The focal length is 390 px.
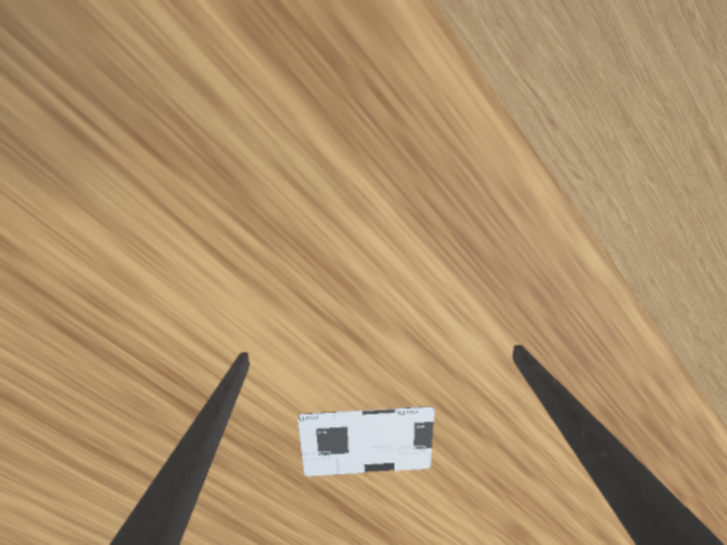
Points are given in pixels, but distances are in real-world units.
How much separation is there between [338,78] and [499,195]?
0.09m

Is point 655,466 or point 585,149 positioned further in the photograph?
point 585,149

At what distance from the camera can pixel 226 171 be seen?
184mm

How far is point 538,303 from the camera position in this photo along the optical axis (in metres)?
0.22

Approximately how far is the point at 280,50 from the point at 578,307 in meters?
0.20

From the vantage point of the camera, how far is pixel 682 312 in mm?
1224

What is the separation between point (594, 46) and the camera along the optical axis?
0.91 meters

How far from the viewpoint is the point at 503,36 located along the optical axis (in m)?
0.89

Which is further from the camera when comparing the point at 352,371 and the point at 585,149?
the point at 585,149

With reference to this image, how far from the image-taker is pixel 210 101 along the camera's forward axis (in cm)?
17.2

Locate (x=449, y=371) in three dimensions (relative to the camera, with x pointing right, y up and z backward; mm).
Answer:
(52, -60, -238)

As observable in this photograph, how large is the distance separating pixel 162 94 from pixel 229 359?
0.458 ft

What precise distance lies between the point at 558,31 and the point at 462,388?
0.98m

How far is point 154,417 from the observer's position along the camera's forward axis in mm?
240

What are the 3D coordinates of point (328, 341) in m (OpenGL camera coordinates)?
(-0.020, -0.039, -0.225)

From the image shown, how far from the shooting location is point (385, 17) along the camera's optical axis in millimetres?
163

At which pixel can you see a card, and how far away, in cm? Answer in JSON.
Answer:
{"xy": [367, 440], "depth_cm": 25.6}

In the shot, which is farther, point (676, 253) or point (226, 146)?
point (676, 253)
